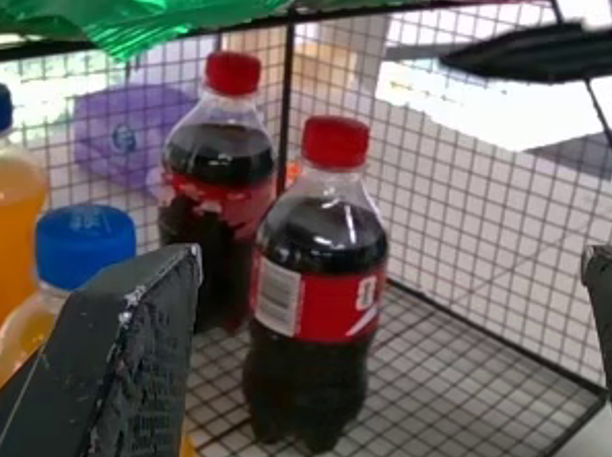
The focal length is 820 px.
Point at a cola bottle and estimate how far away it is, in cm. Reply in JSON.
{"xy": [320, 258], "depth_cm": 33.2}
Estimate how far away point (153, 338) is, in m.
0.082
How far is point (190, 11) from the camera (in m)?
0.193
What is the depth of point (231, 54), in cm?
39.3
